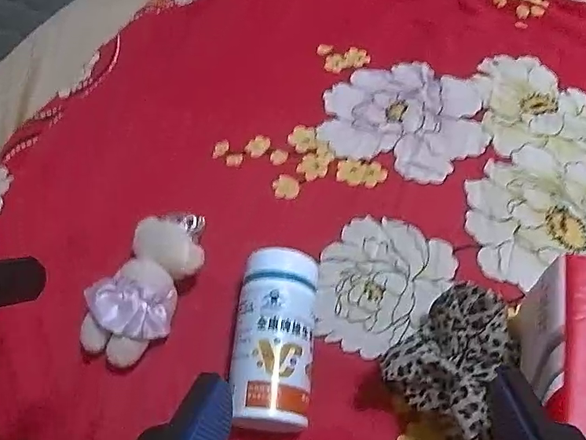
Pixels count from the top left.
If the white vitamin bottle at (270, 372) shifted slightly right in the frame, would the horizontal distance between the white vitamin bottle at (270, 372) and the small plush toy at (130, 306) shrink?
No

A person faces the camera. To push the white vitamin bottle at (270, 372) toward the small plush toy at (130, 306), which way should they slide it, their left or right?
Right

